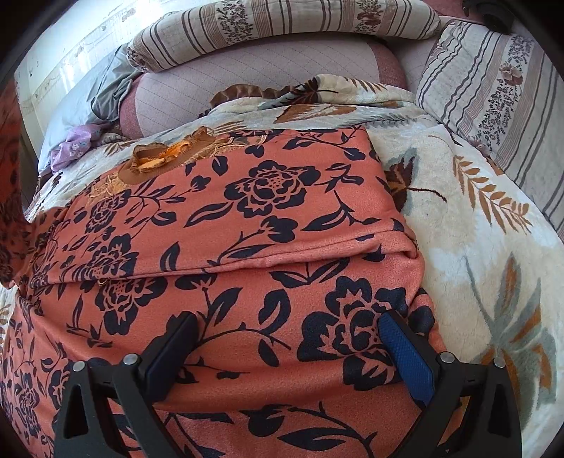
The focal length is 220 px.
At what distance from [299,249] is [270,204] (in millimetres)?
47

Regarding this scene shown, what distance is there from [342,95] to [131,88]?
536mm

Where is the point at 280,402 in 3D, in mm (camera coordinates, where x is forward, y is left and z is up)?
(78, 2, -70)

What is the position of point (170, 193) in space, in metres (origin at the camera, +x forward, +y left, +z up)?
(0.174, 0.104, 0.048)

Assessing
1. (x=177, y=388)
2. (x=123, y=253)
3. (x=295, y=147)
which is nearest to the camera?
(x=177, y=388)

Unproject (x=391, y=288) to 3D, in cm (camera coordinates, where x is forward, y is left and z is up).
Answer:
(10.8, -5.9, -2.4)

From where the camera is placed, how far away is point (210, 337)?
9.9 centimetres

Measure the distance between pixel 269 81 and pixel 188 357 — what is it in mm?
476

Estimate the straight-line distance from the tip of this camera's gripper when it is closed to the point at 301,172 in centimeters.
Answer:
10.3

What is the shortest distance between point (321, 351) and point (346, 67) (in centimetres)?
51.7

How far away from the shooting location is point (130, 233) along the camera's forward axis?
0.483 ft

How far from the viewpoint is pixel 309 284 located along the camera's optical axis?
111mm

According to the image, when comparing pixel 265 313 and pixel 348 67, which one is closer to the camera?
pixel 265 313

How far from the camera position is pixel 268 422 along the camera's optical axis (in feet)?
0.243

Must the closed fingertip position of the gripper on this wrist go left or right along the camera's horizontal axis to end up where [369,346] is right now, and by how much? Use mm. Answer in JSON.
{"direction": "right", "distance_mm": 42}

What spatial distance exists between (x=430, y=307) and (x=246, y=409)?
0.359ft

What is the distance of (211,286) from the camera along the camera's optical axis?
115mm

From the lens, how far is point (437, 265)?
0.122 metres

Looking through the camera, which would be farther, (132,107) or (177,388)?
(132,107)

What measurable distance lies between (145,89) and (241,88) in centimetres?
26.3

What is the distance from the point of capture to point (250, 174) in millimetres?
174

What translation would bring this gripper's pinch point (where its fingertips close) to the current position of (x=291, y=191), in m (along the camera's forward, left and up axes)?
(0.024, -0.004, 0.075)

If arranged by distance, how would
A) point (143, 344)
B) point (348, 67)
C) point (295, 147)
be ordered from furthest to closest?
point (348, 67) → point (295, 147) → point (143, 344)

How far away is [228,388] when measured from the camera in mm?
80

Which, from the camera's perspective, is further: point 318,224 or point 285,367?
point 318,224

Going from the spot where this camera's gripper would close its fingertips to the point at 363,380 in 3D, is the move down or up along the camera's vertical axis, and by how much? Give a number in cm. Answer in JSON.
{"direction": "down", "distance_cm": 2.5}

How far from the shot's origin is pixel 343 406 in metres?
0.076
